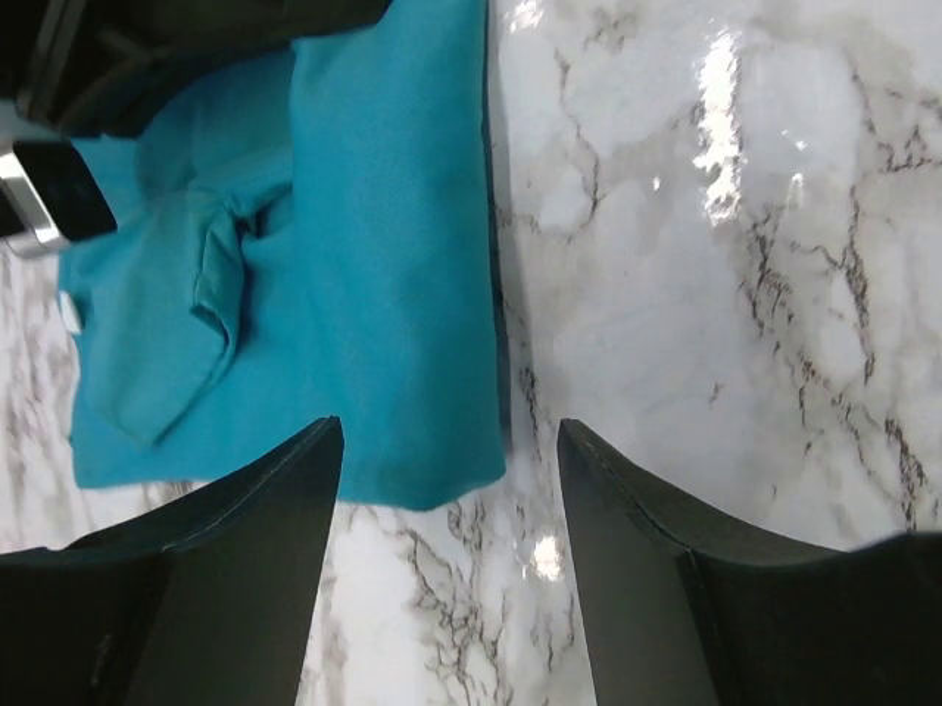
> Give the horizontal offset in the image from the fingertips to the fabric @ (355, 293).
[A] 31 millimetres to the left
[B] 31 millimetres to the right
A
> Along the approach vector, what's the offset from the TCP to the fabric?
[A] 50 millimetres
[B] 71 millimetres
A
